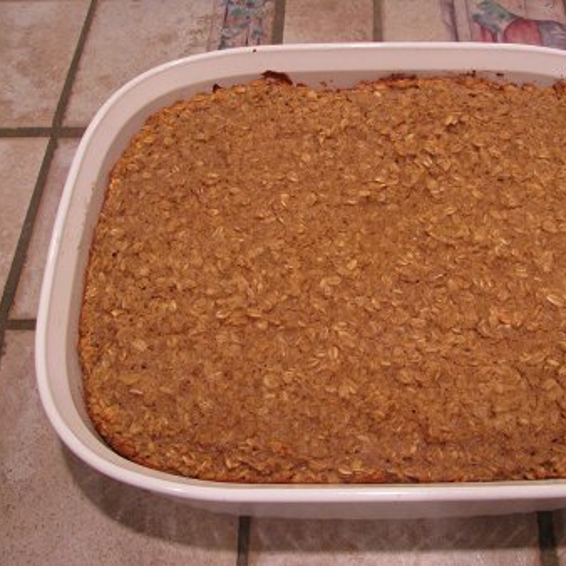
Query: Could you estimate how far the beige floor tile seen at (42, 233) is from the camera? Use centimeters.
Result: 60.5
